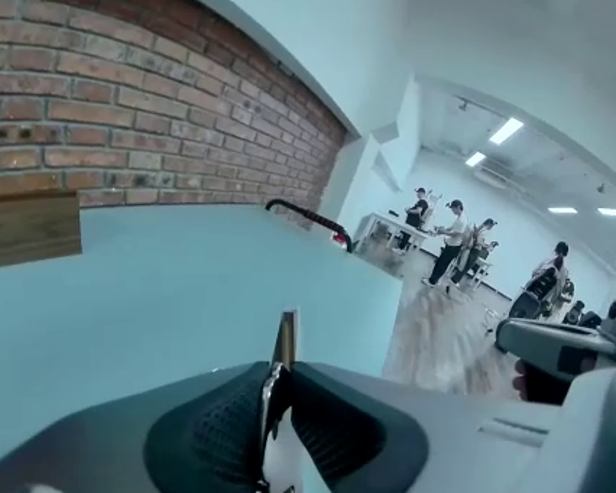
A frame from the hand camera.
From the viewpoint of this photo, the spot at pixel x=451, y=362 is 176.5 centimeters away.
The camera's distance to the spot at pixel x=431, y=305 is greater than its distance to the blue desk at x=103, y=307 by 265.9 centimeters.
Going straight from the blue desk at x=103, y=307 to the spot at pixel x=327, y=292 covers 47.0 centimeters.
